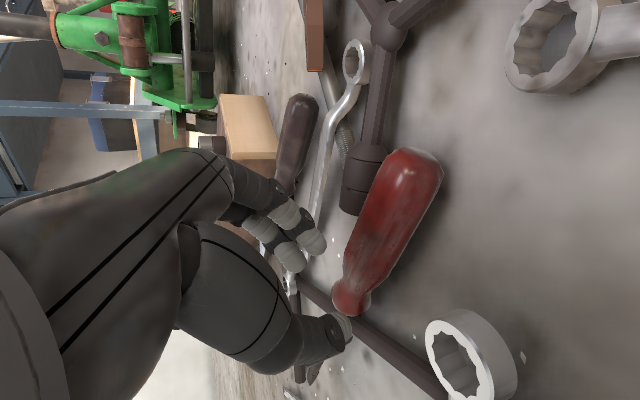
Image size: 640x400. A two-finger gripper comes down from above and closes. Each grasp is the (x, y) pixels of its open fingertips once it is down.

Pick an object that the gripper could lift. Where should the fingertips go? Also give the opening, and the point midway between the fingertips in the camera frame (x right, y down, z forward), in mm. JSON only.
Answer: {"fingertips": [[403, 144], [467, 191]], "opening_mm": 37, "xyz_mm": [41, -13, 122]}

